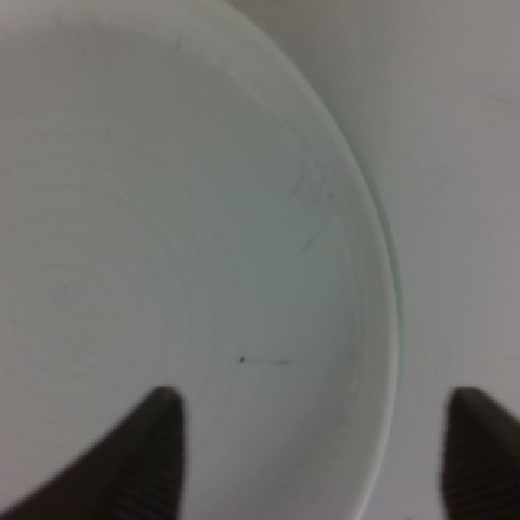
The white bowl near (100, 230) — how much sideways and how much up or down to line up?
Answer:
5.7 cm to the left; 1.4 cm up
At what distance from the camera does the white bowl appear?
Answer:
About 18.4 cm
